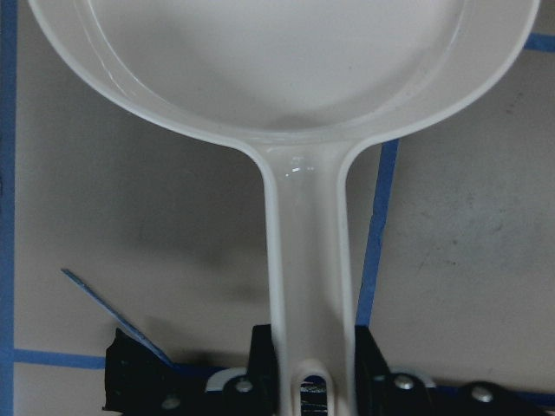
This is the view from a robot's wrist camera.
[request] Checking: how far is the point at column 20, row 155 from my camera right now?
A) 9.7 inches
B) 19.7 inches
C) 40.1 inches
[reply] A
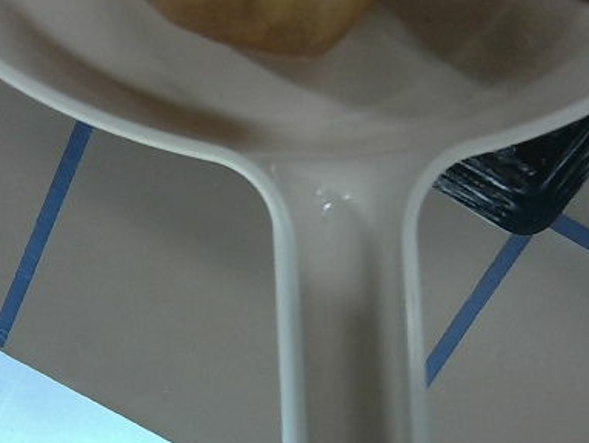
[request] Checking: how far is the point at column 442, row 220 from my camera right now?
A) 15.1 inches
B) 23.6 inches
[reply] A
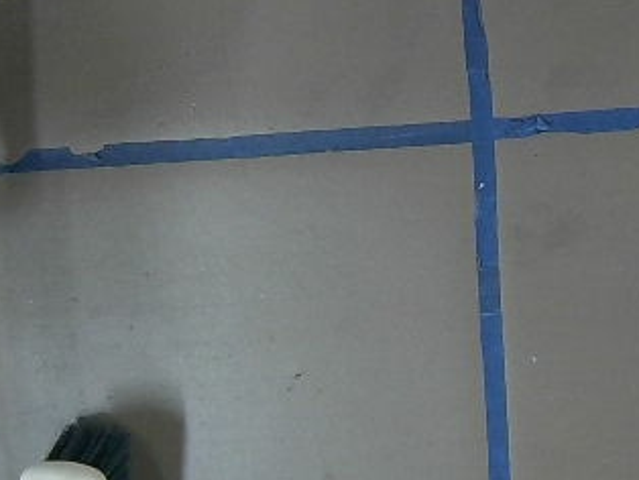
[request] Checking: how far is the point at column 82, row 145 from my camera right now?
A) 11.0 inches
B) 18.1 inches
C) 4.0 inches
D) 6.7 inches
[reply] B
